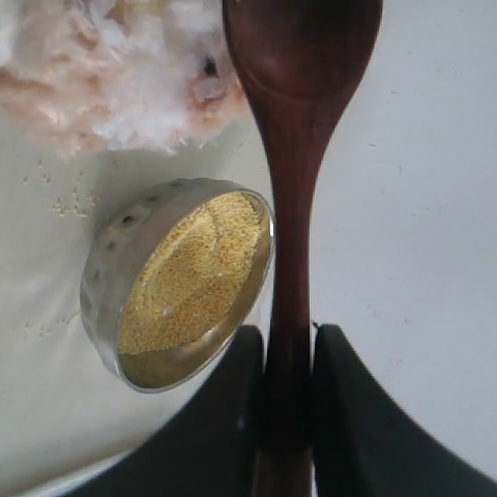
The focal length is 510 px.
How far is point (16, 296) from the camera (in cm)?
28.0
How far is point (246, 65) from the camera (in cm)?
11.0
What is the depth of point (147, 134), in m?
0.16
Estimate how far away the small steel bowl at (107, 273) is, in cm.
28.5
